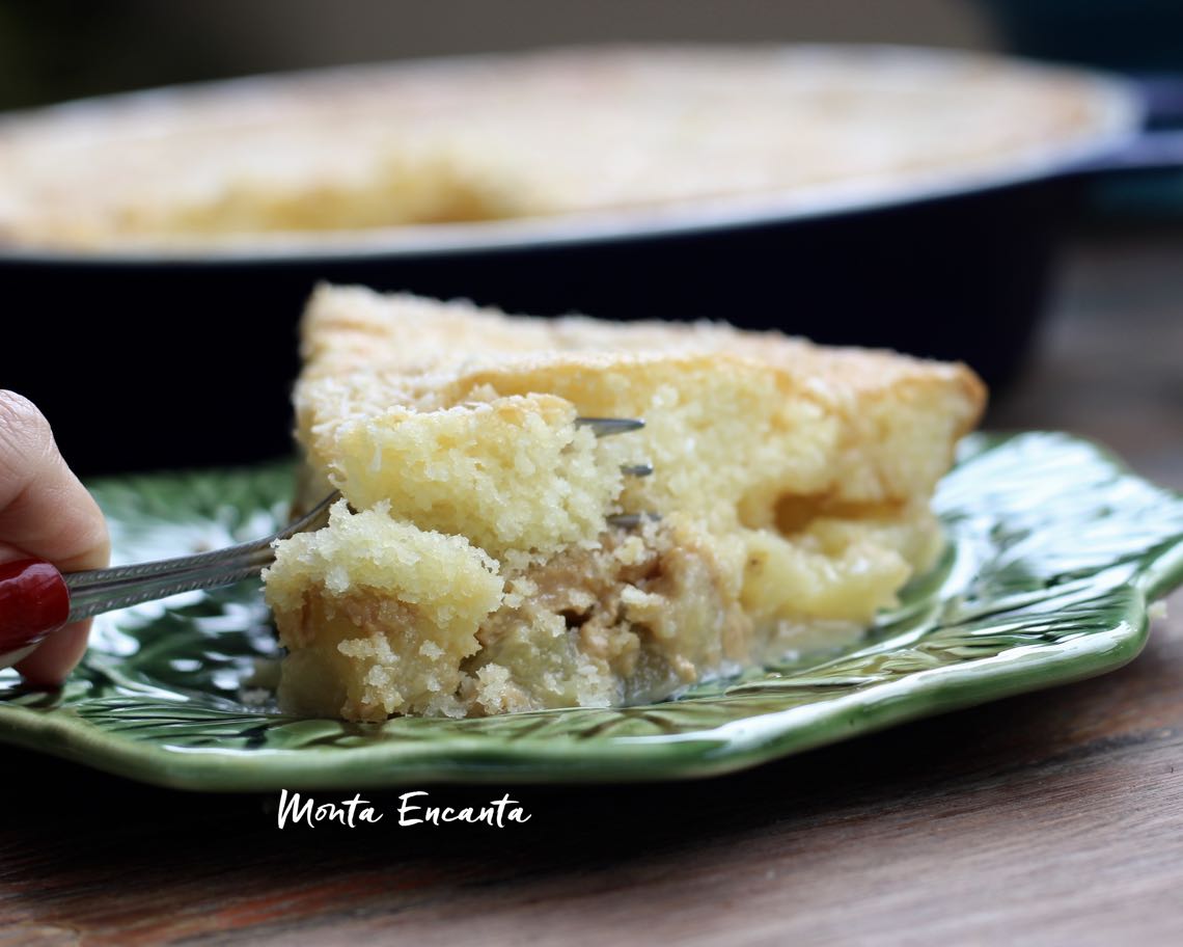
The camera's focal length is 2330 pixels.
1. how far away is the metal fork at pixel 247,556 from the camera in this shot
Roughly 14.9 in from the viewpoint.
